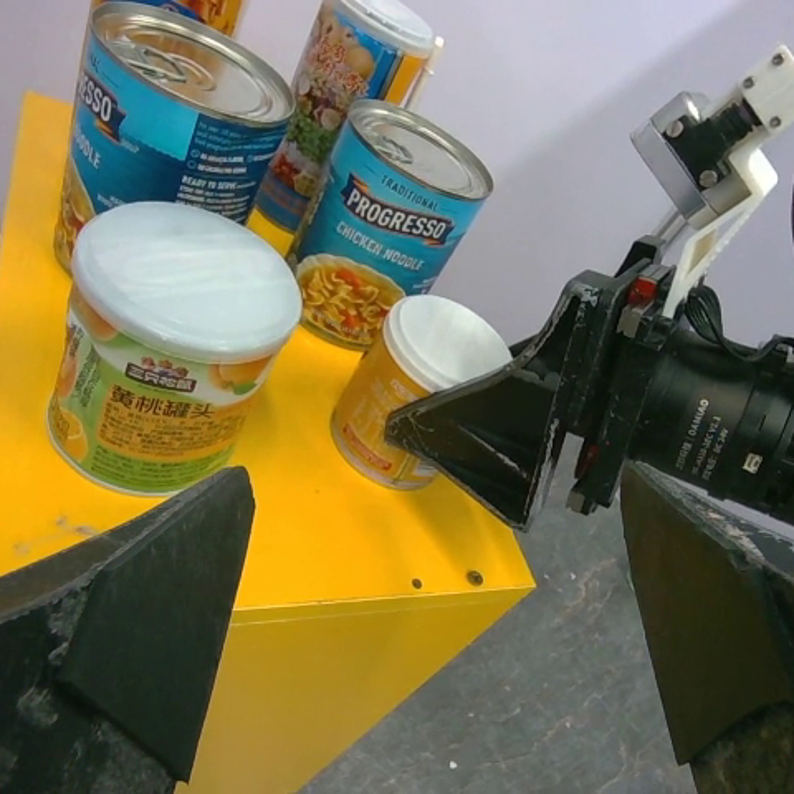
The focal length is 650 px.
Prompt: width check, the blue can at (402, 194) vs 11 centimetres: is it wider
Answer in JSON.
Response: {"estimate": false}

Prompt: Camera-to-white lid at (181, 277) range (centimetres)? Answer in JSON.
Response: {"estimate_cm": 21.2}

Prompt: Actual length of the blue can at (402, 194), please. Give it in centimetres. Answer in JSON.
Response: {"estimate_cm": 13.5}

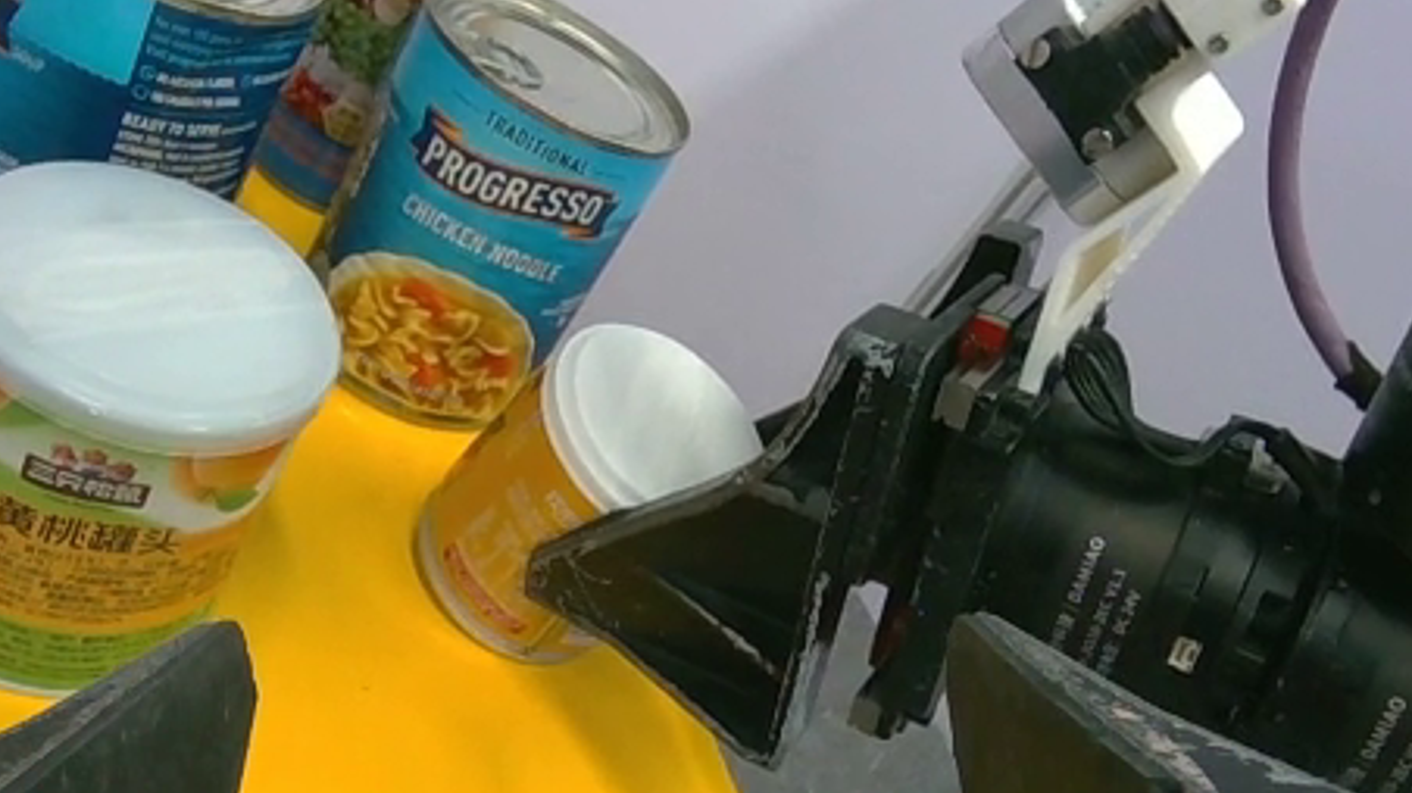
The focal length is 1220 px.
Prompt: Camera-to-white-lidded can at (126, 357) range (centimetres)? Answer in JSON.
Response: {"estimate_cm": 21.3}

